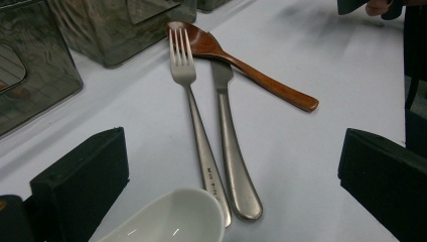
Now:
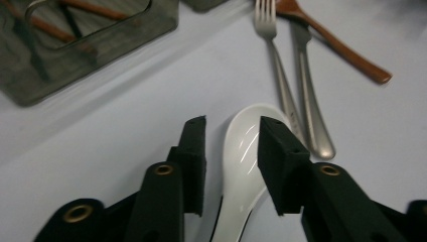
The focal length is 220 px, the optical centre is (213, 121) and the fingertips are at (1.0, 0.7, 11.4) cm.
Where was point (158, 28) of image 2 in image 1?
[57, 93]
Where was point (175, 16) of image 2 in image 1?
[76, 77]
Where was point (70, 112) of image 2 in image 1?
out of view
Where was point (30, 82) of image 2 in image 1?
out of view
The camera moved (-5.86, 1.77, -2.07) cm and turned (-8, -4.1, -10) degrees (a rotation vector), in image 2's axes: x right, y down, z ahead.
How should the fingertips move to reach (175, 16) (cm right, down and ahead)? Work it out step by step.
Match in image 1: (76, 77)
Lens distortion: small
Without the rotation = (76, 77) rotated by (8, 4.1, 10) degrees = (104, 24)
Shift in x = 104 − 175 = -71 px
Pixels from centre = 104 − 213 = -109 px
Depth = (focal length × move right − pixels from centre × move ahead) / shift = (220 × (-5.86) − (-109) × (-2.07)) / (-71) = (-1289.2 − 225.63) / (-71) = -1514.83 / (-71) = 21.3 cm
Right of the camera = (x − centre x) × depth / focal length = (175 − 213) × 21.3 / 220 = -3.7 cm
Down from the camera = (y − centre y) × depth / focal length = (16 − 121) × 21.3 / 220 = -10.2 cm
From the fingertips = (right, down, depth) − fingertips = (-3.7, -10.2, 21.3) − (1.0, 0.7, 11.4) = (-4.7, -10.9, 9.9) cm
Between the fingers? no
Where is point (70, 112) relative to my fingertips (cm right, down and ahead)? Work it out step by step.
Match in image 1: out of view, so can't triangulate
Estimated depth ≈ 15.6 cm
Right of the camera = (x − centre x) × depth / focal length = (70 − 213) × 15.6 / 220 = -10.1 cm
Down from the camera = (y − centre y) × depth / focal length = (112 − 121) × 15.6 / 220 = -0.6 cm
From the fingertips = (right, down, depth) − fingertips = (-10.1, -0.6, 15.6) − (1.0, 0.7, 11.4) = (-11.1, -1.3, 4.2) cm
Between the fingers? no
